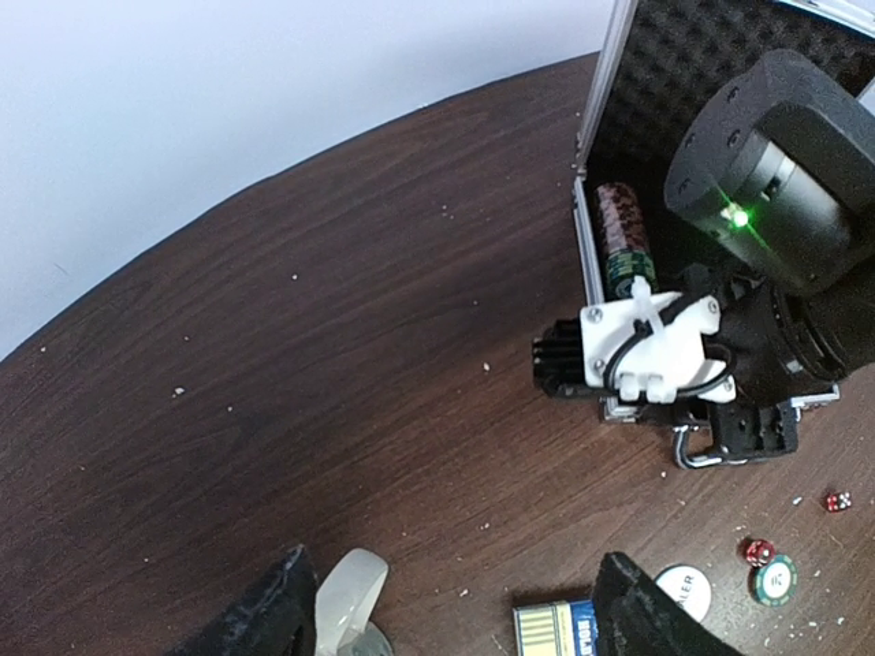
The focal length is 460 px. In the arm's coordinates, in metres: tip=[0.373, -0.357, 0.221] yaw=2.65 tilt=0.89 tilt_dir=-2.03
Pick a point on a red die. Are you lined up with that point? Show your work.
Red die: at (837, 502)
Where the gripper would land if lowered straight down: (465, 565)
Offset right in the image ≈ 0.303 m
Offset up in the image ≈ 0.012 m
Image right, in the arm's axes = (cos(yaw), sin(yaw)) = (cos(2.65), sin(2.65)) = (-0.882, 0.472)
Image up, in the arm's axes = (-sin(yaw), cos(yaw)) = (-0.472, -0.882)
Move = offset right × image right + offset up × image up = 0.303 × (-0.882, 0.472) + 0.012 × (-0.472, -0.882) = (-0.273, 0.132) m
New position = tip + move = (0.373, -0.357) + (-0.273, 0.132) = (0.100, -0.225) m
Distance to move = √((-0.273)² + 0.132²) = 0.303 m
Lined up (within 0.02 m)? 0.303 ≥ 0.02, so no
